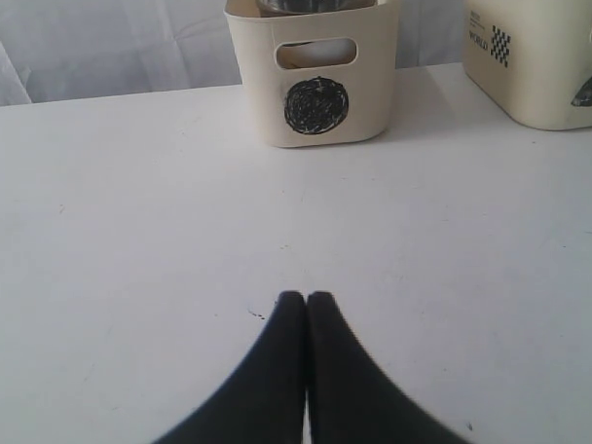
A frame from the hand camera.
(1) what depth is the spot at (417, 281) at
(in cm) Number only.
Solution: 34.7
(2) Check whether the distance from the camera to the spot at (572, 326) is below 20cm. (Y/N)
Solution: N
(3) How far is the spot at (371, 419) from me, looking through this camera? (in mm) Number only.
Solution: 68
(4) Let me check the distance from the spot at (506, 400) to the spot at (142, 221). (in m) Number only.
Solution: 0.326
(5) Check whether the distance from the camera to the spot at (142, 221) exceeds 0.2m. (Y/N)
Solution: Y
